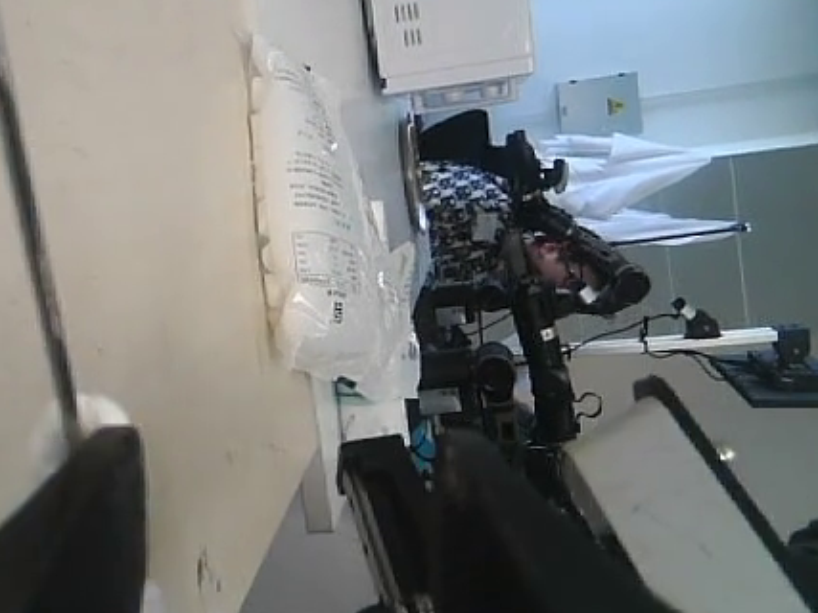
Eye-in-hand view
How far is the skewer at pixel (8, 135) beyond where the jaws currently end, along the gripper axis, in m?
Approximately 0.269 meters.
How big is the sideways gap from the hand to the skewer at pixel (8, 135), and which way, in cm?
Left 11.2 centimeters.
